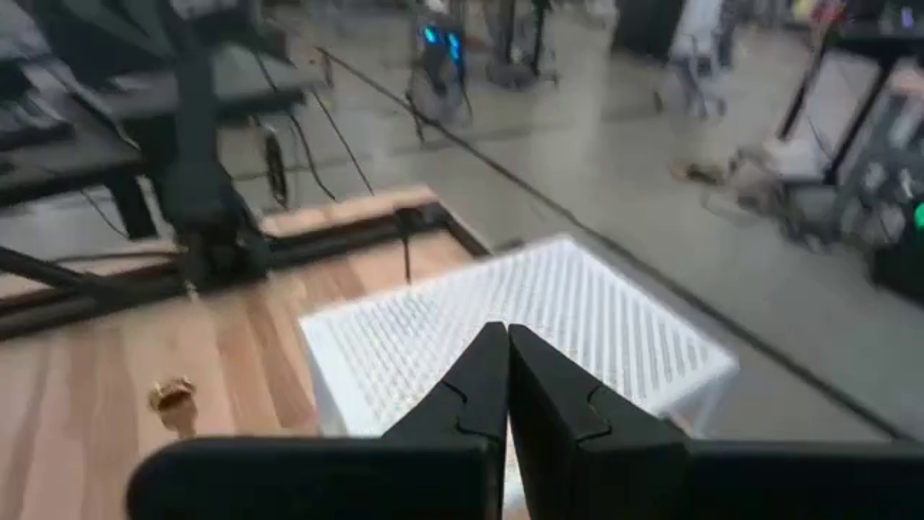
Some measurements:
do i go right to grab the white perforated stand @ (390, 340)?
no
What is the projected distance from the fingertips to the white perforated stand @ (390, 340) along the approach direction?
10.3 inches
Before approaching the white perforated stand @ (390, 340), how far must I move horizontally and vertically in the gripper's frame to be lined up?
left by 2.9 inches / down by 5.9 inches
